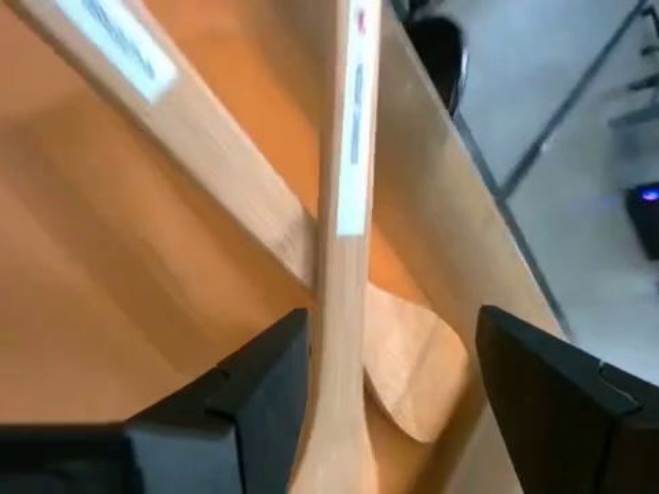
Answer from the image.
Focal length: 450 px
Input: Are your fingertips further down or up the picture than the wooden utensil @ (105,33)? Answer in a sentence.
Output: In the picture, the fingertips appear further down.
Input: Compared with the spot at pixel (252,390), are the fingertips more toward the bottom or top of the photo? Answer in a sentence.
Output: The fingertips are closer to the top edge than the spot at pixel (252,390).
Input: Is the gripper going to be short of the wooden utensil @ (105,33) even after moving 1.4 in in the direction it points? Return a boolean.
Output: false
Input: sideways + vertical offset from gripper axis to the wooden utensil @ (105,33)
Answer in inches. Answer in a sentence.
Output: To line the gripper up with the wooden utensil @ (105,33) in its own frame, it should move 2.7 in left and 2.6 in up.
